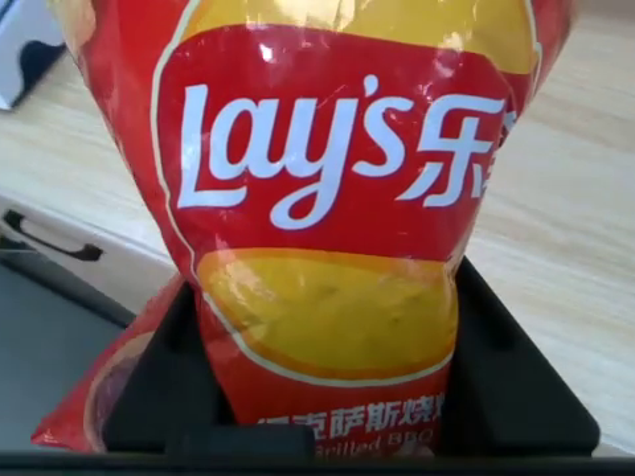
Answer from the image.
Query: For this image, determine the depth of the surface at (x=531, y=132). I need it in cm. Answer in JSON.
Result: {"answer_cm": 32.9}
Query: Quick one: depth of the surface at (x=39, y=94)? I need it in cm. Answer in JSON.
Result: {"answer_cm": 37.7}
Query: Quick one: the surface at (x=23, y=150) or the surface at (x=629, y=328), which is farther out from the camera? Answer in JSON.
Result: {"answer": "surface at (x=23, y=150)"}
